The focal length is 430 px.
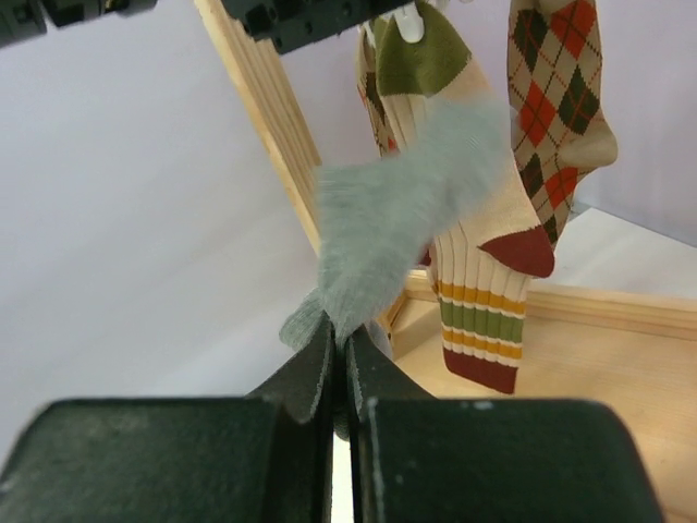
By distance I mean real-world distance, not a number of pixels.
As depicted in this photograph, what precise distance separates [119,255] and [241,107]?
20.3 centimetres

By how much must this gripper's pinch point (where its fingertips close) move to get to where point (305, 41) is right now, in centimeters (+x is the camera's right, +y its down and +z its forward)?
(-1.1, -9.0, -1.5)

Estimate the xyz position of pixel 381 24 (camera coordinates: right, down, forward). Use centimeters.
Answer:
(2.1, -13.9, 24.7)

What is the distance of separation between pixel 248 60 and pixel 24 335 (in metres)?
0.367

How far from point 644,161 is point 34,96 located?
68.8 centimetres

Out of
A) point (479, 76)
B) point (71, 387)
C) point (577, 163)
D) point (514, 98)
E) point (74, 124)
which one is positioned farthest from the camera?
point (71, 387)

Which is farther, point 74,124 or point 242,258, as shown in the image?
point 242,258

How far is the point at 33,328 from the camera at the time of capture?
0.442 m

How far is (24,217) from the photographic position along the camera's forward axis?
0.395 m

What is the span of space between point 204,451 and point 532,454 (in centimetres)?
2.5

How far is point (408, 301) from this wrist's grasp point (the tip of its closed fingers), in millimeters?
488

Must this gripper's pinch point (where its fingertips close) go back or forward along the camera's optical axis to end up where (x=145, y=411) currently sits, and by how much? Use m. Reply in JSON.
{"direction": "back", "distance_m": 0.115}

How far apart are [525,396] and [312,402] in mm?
461

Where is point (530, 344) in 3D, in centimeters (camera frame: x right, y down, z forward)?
(22.0, 9.8, 50.5)

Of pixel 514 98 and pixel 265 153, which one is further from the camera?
pixel 265 153

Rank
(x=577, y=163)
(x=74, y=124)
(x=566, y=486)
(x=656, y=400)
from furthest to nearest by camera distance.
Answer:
(x=656, y=400) > (x=74, y=124) > (x=577, y=163) > (x=566, y=486)

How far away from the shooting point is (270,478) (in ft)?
0.116

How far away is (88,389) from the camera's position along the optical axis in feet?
1.647

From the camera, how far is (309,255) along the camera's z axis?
1.846 ft

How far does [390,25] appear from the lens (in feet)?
0.767

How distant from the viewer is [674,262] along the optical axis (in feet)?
1.747

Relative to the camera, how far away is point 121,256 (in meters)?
0.452

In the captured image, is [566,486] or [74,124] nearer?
[566,486]

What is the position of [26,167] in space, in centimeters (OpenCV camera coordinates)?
(-28.8, -8.6, 37.9)

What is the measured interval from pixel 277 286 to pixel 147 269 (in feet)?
0.523

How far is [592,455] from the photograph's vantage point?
0.103ft

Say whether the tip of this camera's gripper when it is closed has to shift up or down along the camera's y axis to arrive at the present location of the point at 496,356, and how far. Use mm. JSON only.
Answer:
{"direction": "down", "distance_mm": 63}
